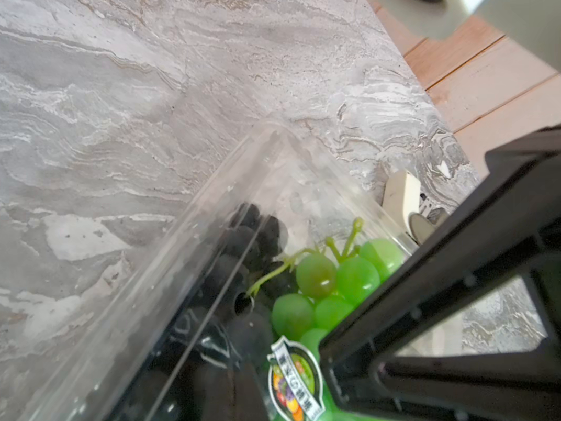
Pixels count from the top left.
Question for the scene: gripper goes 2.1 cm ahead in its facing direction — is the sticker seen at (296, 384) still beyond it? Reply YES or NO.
NO
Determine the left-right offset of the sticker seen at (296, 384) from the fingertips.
right: 19 mm
